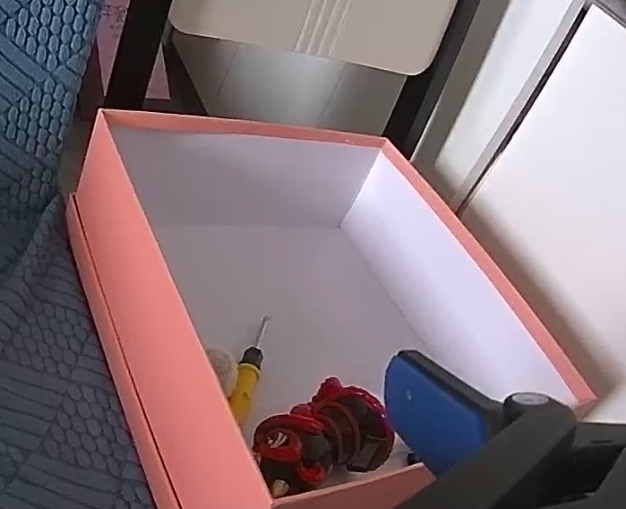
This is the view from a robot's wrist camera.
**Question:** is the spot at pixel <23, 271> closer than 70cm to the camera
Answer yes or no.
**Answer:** yes

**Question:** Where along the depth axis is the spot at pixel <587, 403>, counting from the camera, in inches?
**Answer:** about 19.3in

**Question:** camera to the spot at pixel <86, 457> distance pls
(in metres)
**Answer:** about 0.399m

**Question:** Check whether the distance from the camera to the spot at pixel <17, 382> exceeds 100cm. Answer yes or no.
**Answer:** no

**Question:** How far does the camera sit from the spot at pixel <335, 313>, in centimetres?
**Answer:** about 61.0cm

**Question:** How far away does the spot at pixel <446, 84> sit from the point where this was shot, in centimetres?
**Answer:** about 74.1cm

